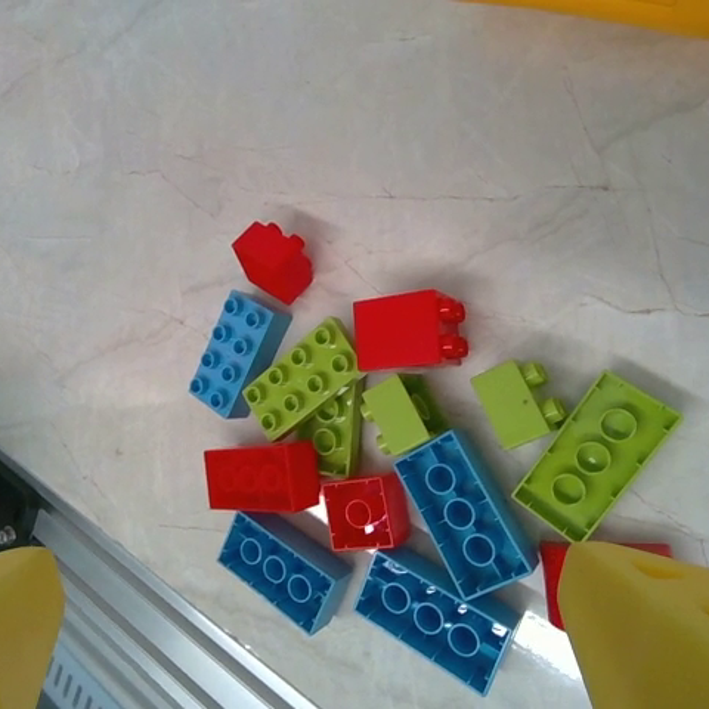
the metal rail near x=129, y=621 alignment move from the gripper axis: 11.0 centimetres to the left, 24.0 centimetres down.
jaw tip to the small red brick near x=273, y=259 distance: 20.9 centimetres.
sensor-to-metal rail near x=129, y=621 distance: 36.7 centimetres.
